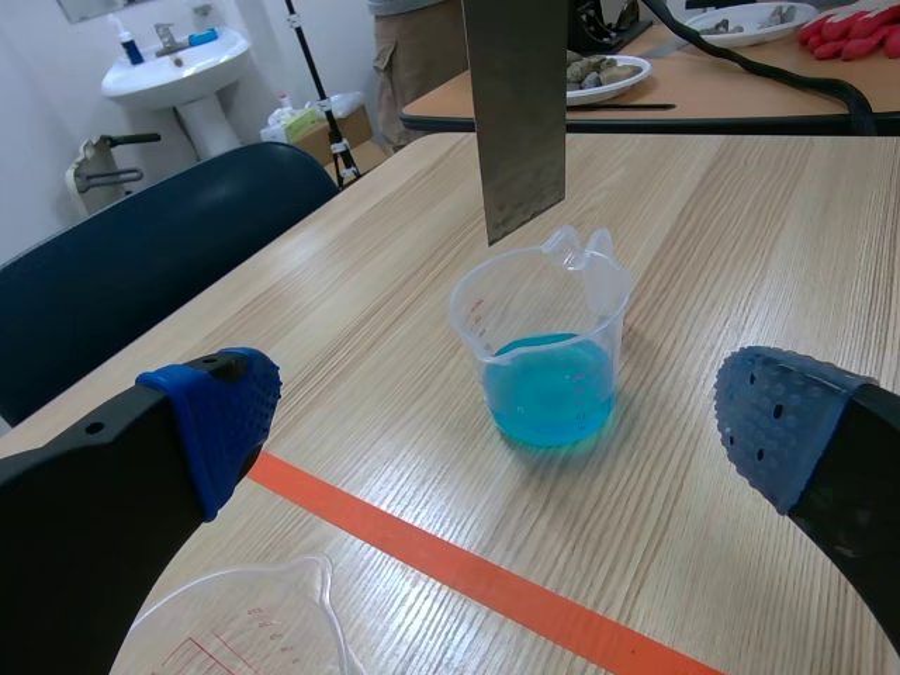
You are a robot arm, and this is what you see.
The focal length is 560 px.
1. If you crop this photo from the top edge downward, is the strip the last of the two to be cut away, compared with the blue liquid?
yes
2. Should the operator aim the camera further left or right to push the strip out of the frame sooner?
left
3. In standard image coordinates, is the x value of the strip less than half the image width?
no
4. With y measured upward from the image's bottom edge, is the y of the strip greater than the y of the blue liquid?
no
